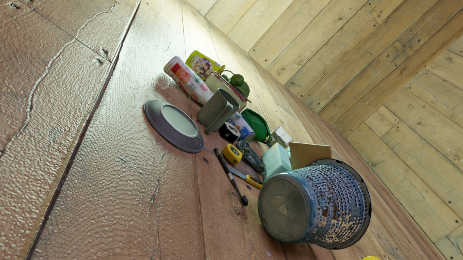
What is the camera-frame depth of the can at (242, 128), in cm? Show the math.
Opposite edges: (232, 115), (251, 141)
Physical size parallel to the image plane: about 10.5 cm
Size in the image = sqrt((251 - 232)^2 + (141 - 115)^2) = 32 px
Focal length: about 330 px
Depth = focal length * physical size / size in the image = 330 * 10.5 / 32 = 108.3 cm
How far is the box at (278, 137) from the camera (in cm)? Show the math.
Opposite edges: (270, 146), (286, 132)
Physical size parallel to the image plane: about 8.9 cm
Size in the image = sqrt((286 - 270)^2 + (146 - 132)^2) = 21 px
Depth = focal length * physical size / size in the image = 330 * 8.9 / 21 = 139.9 cm
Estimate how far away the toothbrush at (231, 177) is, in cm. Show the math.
Opposite edges: (215, 147), (247, 206)
Physical size parallel to the image plane: about 16.3 cm
Size in the image = sqrt((247 - 215)^2 + (206 - 147)^2) = 67 px
Depth = focal length * physical size / size in the image = 330 * 16.3 / 67 = 80.3 cm
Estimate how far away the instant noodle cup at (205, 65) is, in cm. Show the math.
Opposite edges: (188, 57), (220, 73)
Physical size parallel to the image plane: about 13.6 cm
Size in the image = sqrt((220 - 188)^2 + (73 - 57)^2) = 36 px
Depth = focal length * physical size / size in the image = 330 * 13.6 / 36 = 124.7 cm
